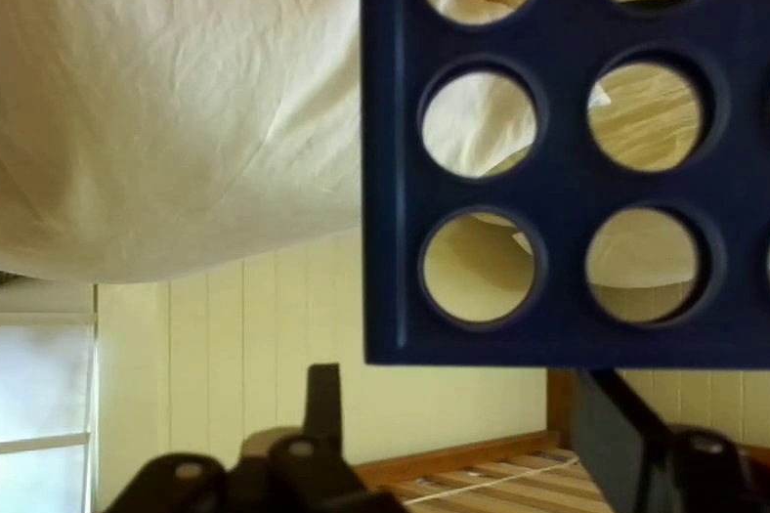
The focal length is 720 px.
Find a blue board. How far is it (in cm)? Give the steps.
Pixel: (726, 38)
Edge pixels: (658, 12), (658, 366)
Apparent span = 366 − 12 = 354 px
Physical span ≈ 7.2 cm
Depth = focal length × physical span ÷ apparent span = 720 × 7.2 ÷ 354 = 14.6 cm
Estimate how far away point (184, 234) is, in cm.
47.9
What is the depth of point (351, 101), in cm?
43.1
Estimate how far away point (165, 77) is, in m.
0.374
